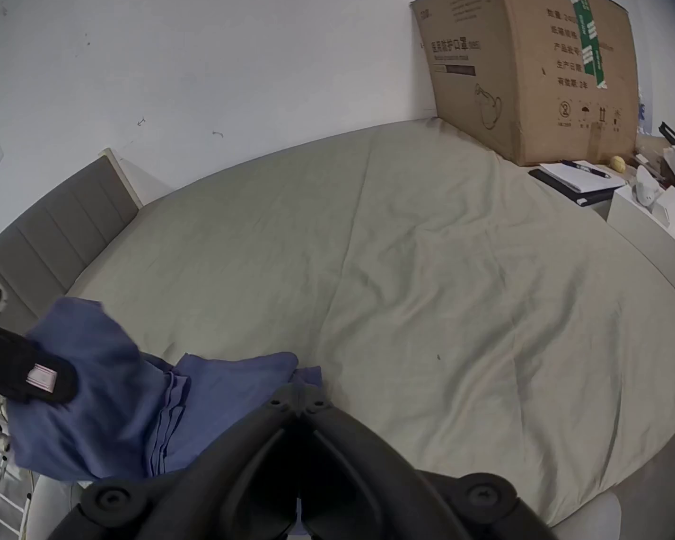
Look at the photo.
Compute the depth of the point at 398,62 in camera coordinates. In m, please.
0.842

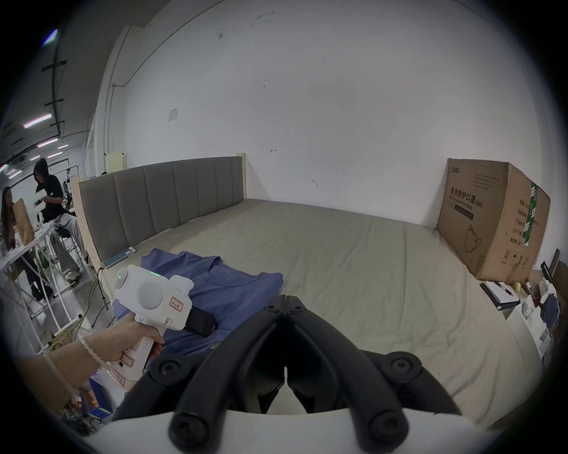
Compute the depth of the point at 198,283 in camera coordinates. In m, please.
0.415

